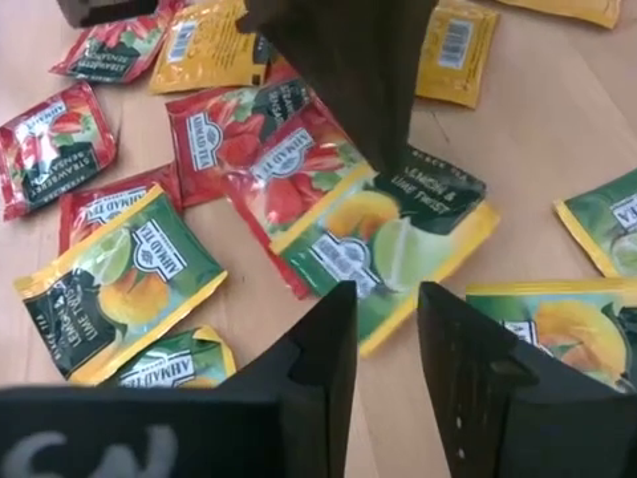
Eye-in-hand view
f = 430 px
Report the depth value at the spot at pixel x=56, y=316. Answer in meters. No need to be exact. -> 0.19 meters from the camera.
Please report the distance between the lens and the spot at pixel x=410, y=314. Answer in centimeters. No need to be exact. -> The spot at pixel x=410, y=314 sits about 16 centimeters away.
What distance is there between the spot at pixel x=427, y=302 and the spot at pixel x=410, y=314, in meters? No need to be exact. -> It comes to 0.07 meters.
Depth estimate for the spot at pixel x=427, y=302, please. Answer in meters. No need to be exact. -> Somewhere near 0.10 meters.
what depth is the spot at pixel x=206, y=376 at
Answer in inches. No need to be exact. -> About 7 inches from the camera.
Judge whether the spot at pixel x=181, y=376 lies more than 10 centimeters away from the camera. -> yep
